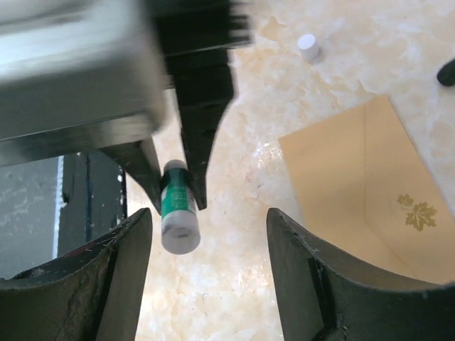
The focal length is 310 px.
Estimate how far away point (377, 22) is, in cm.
32.1
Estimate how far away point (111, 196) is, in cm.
41.6
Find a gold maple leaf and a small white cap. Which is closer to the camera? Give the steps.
Gold maple leaf: pixel (419, 218), depth ≈ 24.6 cm
Small white cap: pixel (308, 46), depth ≈ 32.6 cm
Comparison: 24.6 < 32.6
Closer: gold maple leaf
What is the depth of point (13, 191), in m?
0.520
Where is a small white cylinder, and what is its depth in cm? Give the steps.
Position in the image: (180, 234)
Opposite edges: (161, 207), (195, 207)
Apparent size = 195 - 161 = 34 px
Actual size ≈ 1.8 cm
Depth = focal length * actual size / apparent size = 310 * 1.8 / 34 = 16.4 cm
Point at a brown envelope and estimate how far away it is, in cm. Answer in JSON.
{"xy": [373, 205], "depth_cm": 26.5}
